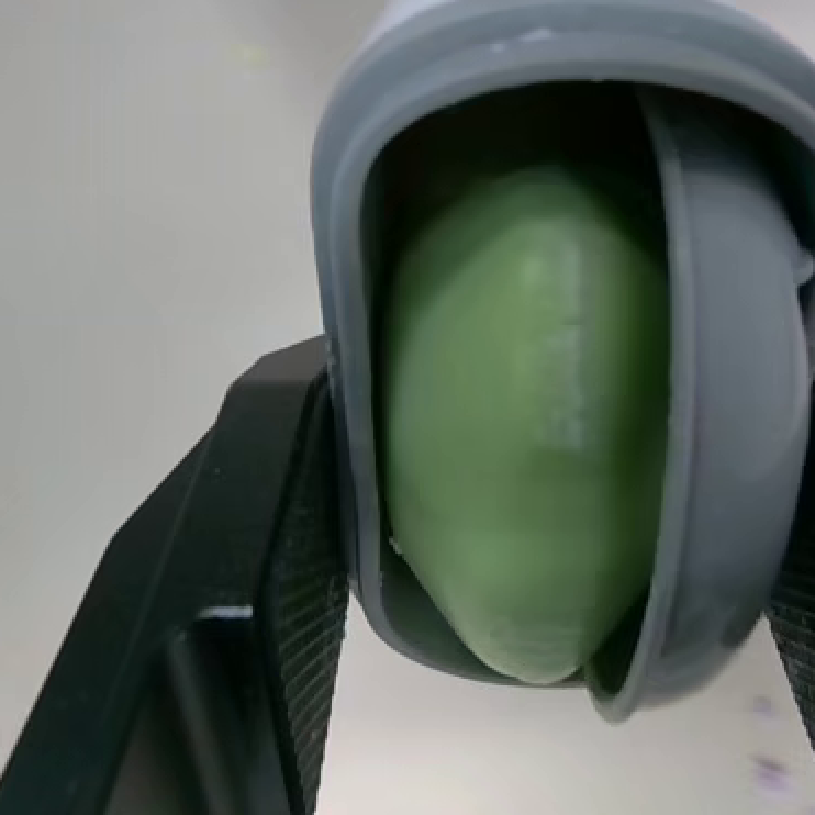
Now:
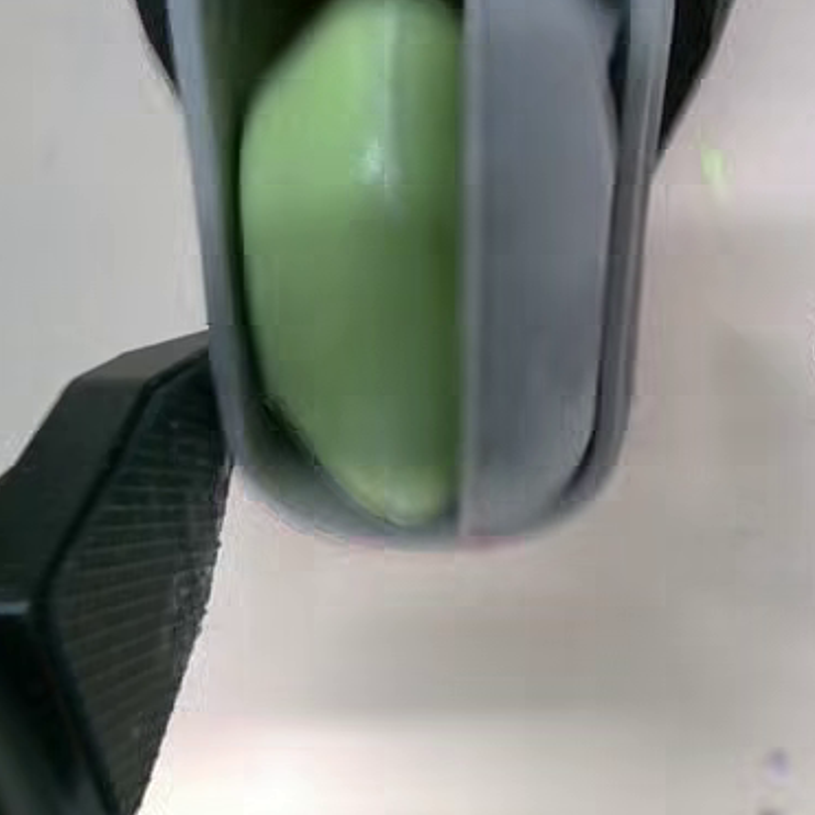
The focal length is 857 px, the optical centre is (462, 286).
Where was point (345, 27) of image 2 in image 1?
moved
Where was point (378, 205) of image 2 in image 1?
moved
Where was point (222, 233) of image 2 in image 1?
moved
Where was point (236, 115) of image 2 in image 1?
moved
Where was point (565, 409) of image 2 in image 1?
moved
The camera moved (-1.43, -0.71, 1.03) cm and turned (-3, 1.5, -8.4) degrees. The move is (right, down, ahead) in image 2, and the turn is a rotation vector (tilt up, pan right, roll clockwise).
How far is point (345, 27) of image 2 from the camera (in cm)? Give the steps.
In image 1: it moved, so can't triangulate
Estimated depth ~ 6.4 cm
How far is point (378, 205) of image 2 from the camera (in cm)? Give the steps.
In image 1: it moved, so can't triangulate
Estimated depth ~ 6.6 cm
